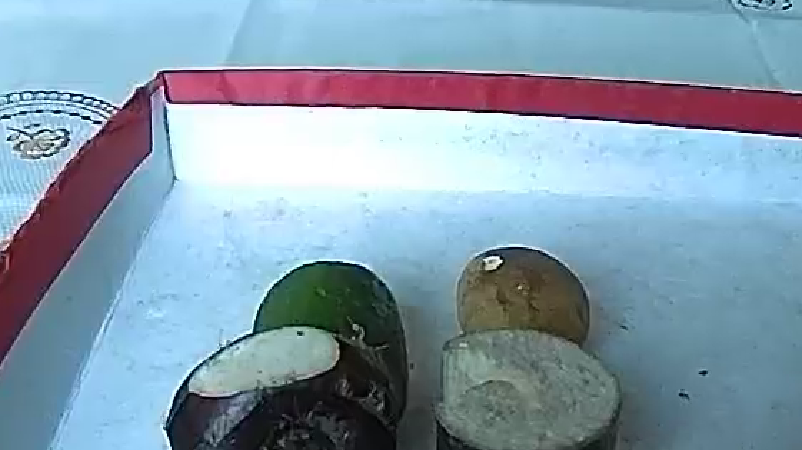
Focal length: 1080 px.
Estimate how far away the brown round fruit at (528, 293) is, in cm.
23.5
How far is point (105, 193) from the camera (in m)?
0.254
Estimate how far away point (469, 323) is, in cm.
23.5
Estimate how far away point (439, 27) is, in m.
0.408
